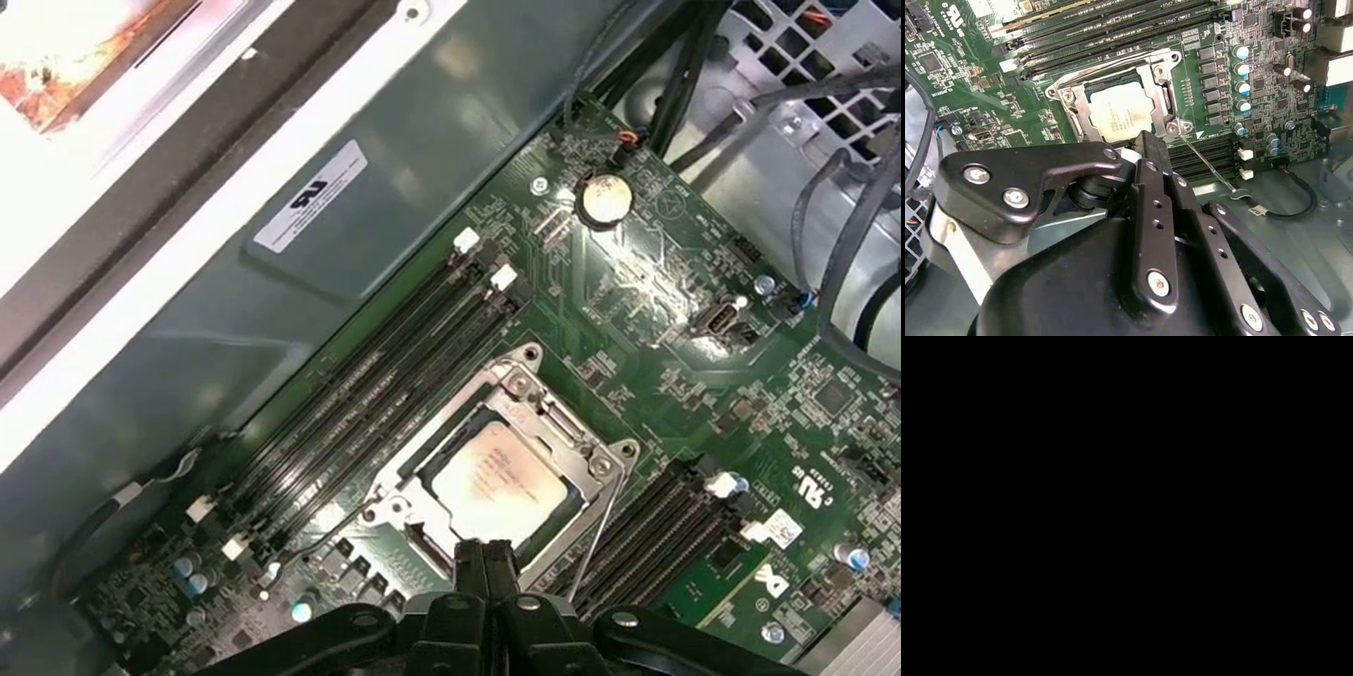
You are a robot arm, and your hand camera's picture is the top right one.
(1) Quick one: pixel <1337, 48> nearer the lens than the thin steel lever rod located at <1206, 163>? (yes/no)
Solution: Yes
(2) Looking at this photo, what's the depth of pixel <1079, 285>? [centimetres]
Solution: Around 6.1 centimetres.
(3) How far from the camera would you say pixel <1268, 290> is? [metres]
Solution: It's about 0.092 metres away.
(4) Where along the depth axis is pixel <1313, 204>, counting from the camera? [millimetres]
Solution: Somewhere near 199 millimetres.
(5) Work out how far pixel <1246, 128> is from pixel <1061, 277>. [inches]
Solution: Around 8.1 inches, point to point.
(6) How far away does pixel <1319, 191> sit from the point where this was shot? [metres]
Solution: The camera is 0.212 metres from pixel <1319, 191>.
